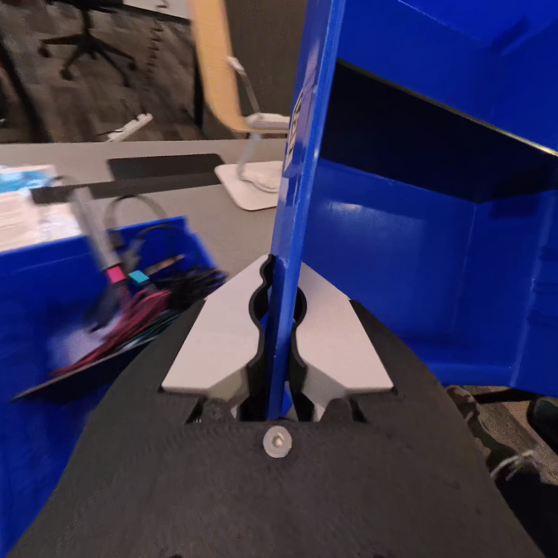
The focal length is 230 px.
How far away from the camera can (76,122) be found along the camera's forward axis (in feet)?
5.205

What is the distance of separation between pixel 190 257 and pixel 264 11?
436 millimetres

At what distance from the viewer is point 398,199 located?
0.197 m

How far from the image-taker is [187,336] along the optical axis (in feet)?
0.257

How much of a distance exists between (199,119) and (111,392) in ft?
7.761

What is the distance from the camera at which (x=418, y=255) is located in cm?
20.7

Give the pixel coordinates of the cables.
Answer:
[145,302]

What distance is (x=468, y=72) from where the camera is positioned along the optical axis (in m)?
0.194

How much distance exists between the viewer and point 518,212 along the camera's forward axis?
7.52 inches

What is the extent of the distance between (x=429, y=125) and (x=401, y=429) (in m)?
0.158

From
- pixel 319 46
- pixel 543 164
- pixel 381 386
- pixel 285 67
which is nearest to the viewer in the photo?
pixel 381 386

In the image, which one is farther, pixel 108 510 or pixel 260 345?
pixel 260 345

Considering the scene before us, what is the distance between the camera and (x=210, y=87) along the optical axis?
0.368 m

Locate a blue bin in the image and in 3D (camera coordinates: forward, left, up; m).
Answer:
[305,187], at (0.085, -0.009, 0.033)

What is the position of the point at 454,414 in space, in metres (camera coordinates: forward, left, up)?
(0.058, -0.043, -0.033)

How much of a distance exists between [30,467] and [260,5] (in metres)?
0.661

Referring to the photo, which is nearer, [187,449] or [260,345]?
[187,449]

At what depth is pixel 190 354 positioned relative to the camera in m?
0.072

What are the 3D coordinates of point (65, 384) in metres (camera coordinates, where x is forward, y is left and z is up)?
(0.227, 0.206, -0.102)
